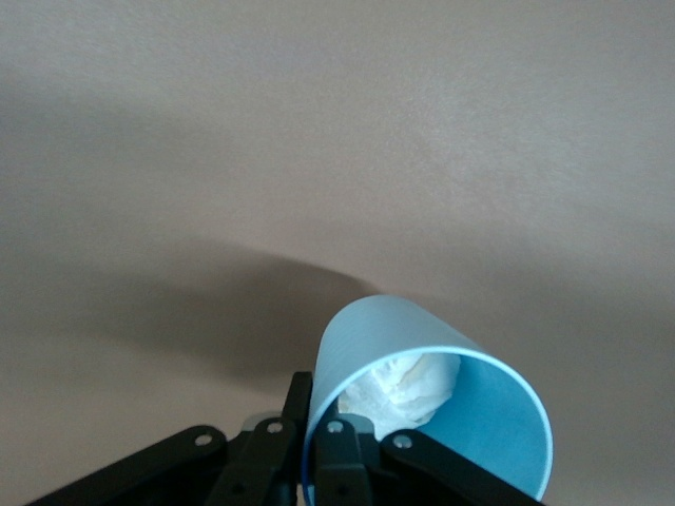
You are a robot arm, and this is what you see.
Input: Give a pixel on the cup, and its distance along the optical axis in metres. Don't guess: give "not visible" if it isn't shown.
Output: (369, 337), 0.138 m
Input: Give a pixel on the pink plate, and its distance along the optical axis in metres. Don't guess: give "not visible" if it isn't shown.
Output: not visible
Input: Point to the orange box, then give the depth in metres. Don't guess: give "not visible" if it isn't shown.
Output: not visible
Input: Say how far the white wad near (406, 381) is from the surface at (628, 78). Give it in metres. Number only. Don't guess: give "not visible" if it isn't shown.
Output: 0.184
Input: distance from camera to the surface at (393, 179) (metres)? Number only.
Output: 0.201
